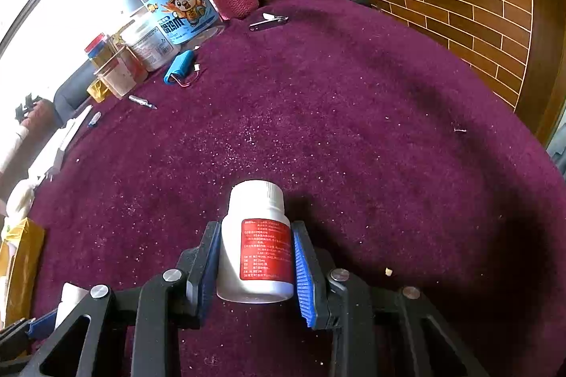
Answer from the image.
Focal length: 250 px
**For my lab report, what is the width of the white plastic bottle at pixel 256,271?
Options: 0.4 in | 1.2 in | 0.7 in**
1.2 in

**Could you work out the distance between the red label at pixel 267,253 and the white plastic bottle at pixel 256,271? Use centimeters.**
0.9 cm

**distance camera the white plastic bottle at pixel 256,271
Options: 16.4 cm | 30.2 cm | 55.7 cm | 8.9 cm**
8.9 cm

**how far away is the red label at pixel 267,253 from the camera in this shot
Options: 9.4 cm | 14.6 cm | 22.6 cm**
9.4 cm

